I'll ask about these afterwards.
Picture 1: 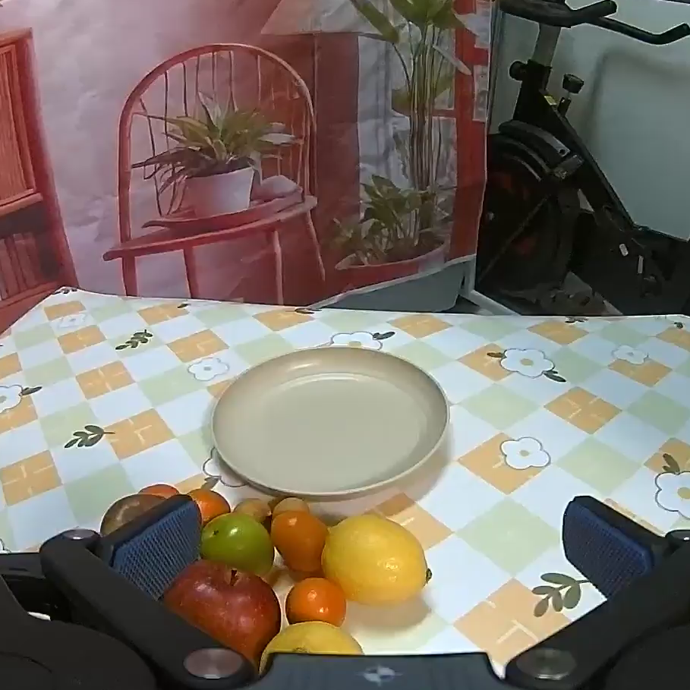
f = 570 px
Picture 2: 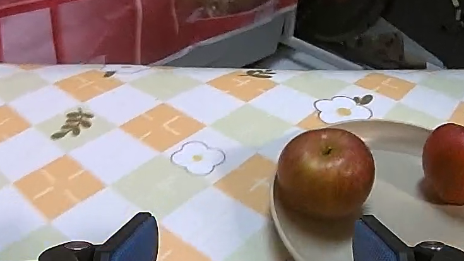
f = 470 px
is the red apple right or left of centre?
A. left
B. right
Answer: B
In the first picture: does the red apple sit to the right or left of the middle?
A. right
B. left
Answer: B
